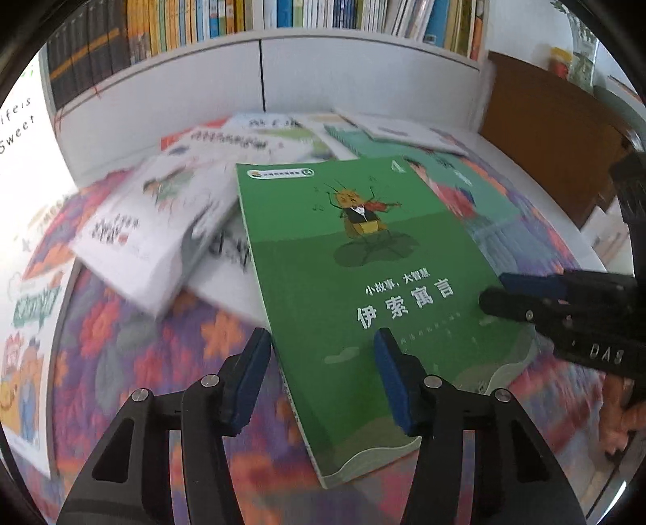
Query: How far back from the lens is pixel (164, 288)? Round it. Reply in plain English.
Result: In camera coordinates, pixel (164, 288) has a depth of 14 centimeters.
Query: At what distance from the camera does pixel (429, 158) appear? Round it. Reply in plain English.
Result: Relative to the camera, pixel (429, 158) sits at a depth of 27 centimeters.
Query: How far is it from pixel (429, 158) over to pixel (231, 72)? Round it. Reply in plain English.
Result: Pixel (231, 72) lies at a distance from pixel (429, 158) of about 37 centimeters.
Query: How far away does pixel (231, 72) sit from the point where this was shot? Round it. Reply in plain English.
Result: Pixel (231, 72) is at a depth of 32 centimeters.
